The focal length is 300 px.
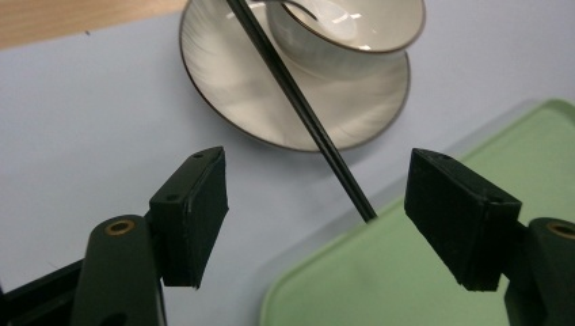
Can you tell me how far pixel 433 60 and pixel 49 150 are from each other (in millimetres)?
338

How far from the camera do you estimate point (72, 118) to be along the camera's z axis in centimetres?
20.3

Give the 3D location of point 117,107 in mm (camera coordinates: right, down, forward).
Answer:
(-124, -40, 212)

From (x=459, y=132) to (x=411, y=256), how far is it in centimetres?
13.3

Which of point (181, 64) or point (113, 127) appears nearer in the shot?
point (113, 127)

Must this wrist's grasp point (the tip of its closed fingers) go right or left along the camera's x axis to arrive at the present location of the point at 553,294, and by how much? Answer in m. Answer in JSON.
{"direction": "right", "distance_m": 0.038}

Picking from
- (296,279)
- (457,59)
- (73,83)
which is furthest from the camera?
(457,59)

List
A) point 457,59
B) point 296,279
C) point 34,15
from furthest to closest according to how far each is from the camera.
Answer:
point 457,59 → point 34,15 → point 296,279

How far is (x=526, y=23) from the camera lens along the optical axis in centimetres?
35.6

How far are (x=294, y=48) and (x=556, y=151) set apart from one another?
282mm

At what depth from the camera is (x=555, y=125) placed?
11.80 inches

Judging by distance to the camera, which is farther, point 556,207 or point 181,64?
point 556,207

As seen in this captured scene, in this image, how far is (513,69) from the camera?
321 mm

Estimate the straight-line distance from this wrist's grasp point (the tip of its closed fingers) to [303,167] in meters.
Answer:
0.114

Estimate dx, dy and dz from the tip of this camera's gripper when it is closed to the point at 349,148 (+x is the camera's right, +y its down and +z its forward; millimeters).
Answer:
(33, -12, 94)

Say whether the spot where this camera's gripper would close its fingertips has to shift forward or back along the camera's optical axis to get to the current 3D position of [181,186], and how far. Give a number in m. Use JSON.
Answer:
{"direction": "back", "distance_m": 0.034}

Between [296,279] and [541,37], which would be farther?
[541,37]

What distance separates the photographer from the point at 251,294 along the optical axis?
0.186m

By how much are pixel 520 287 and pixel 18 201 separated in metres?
0.244

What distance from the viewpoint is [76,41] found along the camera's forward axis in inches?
8.89

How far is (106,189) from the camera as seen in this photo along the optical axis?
0.191 metres

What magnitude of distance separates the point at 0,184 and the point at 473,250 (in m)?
0.247

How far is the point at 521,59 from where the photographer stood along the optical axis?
13.00 inches

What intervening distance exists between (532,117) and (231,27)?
1.005ft

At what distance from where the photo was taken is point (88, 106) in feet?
0.685

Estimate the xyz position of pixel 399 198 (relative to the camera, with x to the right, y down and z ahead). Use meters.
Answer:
(0.084, 0.027, 0.220)

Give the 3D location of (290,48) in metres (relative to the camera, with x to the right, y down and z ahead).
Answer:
(0.002, -0.079, 0.201)
